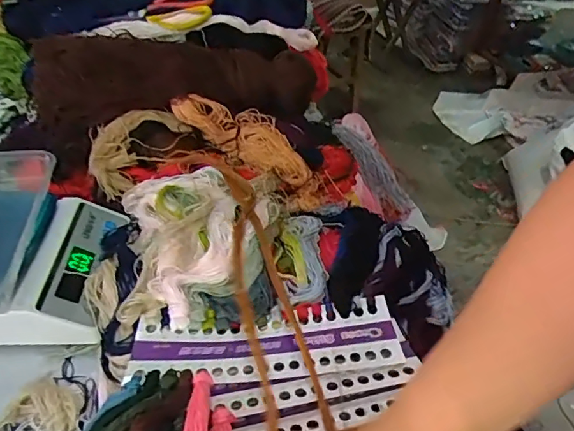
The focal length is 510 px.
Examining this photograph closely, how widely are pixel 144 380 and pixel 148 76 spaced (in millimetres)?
434

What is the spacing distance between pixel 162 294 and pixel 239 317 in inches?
3.08

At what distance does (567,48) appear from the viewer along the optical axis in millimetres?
2506

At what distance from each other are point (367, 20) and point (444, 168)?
623 millimetres

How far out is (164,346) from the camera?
46.9cm

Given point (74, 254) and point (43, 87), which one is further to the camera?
point (43, 87)

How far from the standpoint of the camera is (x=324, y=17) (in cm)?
177.5

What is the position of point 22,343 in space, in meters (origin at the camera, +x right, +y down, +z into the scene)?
(-0.270, 0.131, 0.520)

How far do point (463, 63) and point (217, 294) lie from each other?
7.788 feet

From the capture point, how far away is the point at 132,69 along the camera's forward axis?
700 millimetres

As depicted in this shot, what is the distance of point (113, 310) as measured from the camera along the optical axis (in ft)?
1.653

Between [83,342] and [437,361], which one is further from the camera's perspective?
[83,342]

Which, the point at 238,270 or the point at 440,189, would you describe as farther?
the point at 440,189

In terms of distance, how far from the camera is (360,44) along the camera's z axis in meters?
1.953

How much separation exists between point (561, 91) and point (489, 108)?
0.280 metres

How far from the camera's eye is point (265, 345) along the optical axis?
473mm

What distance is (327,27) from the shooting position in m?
1.803

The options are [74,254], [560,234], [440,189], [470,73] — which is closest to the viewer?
[560,234]

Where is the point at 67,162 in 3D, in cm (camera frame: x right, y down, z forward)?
(-29.2, -7.0, 67.9)

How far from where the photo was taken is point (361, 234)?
1.955 ft

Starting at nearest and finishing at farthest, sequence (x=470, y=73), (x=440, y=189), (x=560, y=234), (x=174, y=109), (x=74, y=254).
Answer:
(x=560, y=234) < (x=74, y=254) < (x=174, y=109) < (x=440, y=189) < (x=470, y=73)

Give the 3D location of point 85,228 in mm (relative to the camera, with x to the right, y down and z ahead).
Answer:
(-240, 16, 606)

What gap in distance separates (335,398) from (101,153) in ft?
1.480
